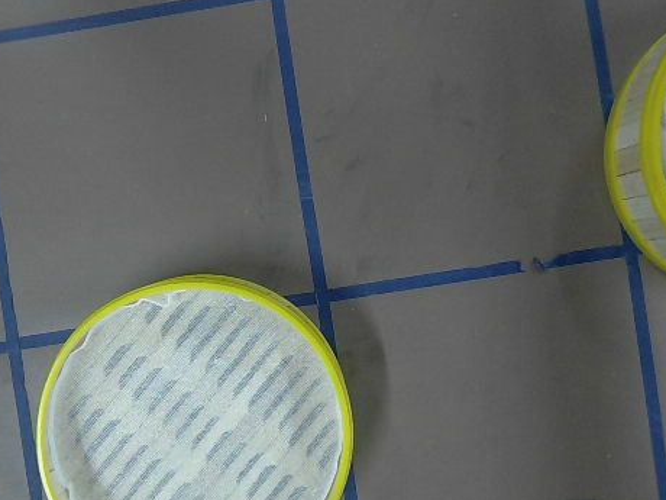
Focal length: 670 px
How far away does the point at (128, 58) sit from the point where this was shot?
About 52.1 centimetres

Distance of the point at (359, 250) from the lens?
About 52.0 centimetres

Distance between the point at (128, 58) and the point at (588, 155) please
About 36.4 centimetres

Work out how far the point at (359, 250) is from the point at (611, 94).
About 22.7 centimetres

